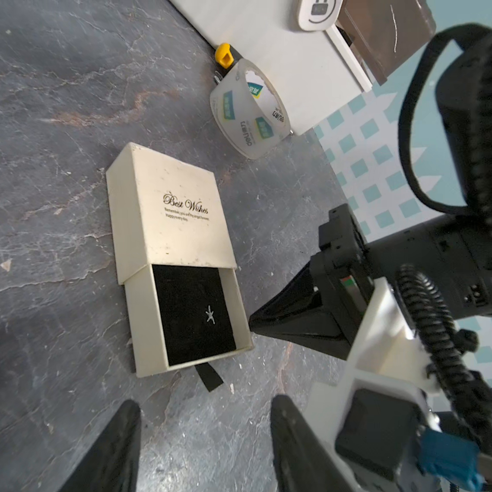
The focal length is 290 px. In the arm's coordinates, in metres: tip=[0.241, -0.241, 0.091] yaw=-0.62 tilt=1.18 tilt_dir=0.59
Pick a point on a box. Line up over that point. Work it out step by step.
Box: pixel (166, 211)
Where the gripper would land: (99, 429)
Offset right in the image ≈ 0.004 m
Offset up in the image ≈ 0.111 m
Image right, in the arm's axes = (cos(yaw), sin(yaw)) = (cos(-0.62), sin(-0.62)) = (0.814, -0.581)
Image up, in the arm's axes = (-sin(yaw), cos(yaw)) = (0.581, 0.814)
Move = offset right × image right + offset up × image up = 0.004 × (0.814, -0.581) + 0.111 × (0.581, 0.814) = (0.068, 0.088) m
Target = tip + move = (0.241, -0.241) + (0.068, 0.088) = (0.309, -0.153) m
Length of the move = √(0.068² + 0.088²) = 0.111 m
Lined up before moving (within 0.02 m)? 0.111 ≥ 0.02, so no
